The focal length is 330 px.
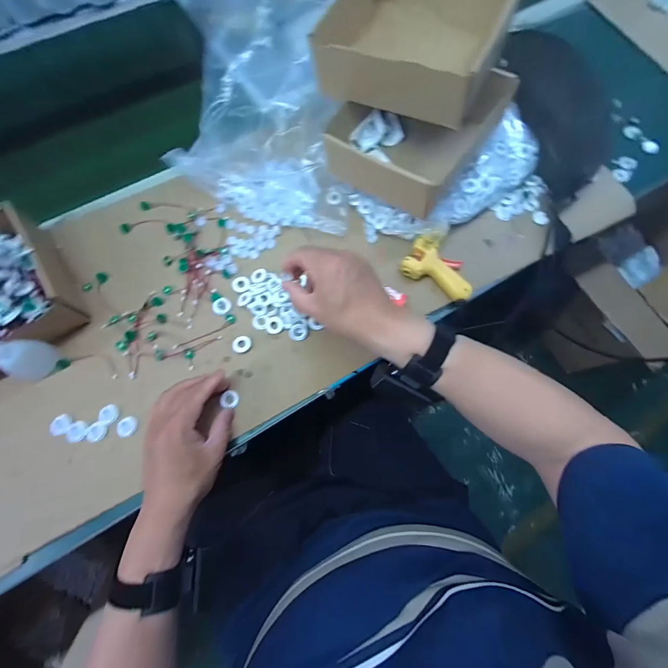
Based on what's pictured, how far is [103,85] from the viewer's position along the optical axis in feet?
2.453

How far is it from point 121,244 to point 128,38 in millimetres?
611

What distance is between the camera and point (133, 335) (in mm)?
448

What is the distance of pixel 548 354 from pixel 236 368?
3.671 ft

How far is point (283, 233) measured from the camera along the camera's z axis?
497mm

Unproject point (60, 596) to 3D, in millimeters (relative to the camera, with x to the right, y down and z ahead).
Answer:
(-781, 750, 939)

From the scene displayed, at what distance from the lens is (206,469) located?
363 mm

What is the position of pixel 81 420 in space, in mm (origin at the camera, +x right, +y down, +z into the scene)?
(-324, 112, 423)

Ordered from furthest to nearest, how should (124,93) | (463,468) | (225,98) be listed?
(463,468)
(124,93)
(225,98)

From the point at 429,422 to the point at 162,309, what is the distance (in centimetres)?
95.5

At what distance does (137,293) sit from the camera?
1.599ft

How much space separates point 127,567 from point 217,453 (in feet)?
0.431

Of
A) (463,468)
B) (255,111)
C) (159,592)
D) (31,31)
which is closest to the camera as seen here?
(159,592)

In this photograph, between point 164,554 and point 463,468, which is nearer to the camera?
point 164,554

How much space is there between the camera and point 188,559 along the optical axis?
36.4 centimetres

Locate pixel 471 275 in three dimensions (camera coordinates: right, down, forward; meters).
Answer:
(0.210, -0.090, 0.502)

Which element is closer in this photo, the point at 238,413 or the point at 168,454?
the point at 168,454

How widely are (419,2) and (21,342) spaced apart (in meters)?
0.698

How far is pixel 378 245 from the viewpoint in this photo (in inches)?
19.61

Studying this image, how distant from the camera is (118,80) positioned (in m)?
0.767

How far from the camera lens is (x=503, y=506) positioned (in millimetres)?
1031

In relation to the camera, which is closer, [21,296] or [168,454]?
[168,454]

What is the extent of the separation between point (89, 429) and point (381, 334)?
14.80 inches
